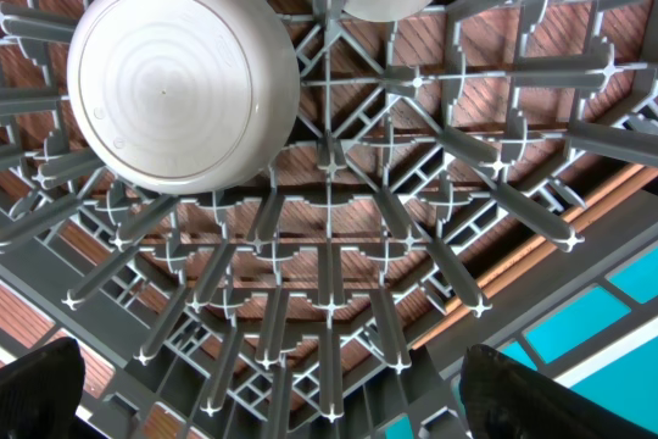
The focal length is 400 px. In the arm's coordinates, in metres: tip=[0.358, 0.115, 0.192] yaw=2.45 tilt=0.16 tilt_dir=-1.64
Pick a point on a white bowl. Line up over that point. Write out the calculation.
White bowl: pixel (184, 74)
Spot straight below the gripper: (299, 181)
Error right in the picture ≈ -0.049 m
Error up in the picture ≈ 0.067 m
Picture right, in the arm's axes = (cos(yaw), sin(yaw)) = (cos(2.45), sin(2.45)) = (-0.770, 0.638)
Picture up, in the arm's axes = (-sin(yaw), cos(yaw)) = (-0.638, -0.770)
Move = error right × picture right + error up × picture up = -0.049 × (-0.770, 0.638) + 0.067 × (-0.638, -0.770) = (-0.005, -0.083) m
New position = tip + move = (0.358, 0.115) + (-0.005, -0.083) = (0.353, 0.032) m
Length of the move = √((-0.005)² + (-0.083)²) = 0.083 m
Lined up before the move (within 0.02 m)? 0.083 ≥ 0.02, so no
